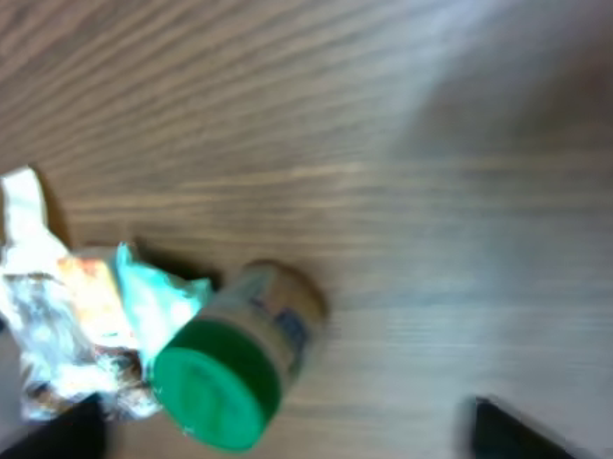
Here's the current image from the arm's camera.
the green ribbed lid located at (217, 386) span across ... 6.0 centimetres
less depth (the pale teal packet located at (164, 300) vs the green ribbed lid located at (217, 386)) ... The green ribbed lid
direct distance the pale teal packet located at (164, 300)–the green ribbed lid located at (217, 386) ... 9.1 centimetres
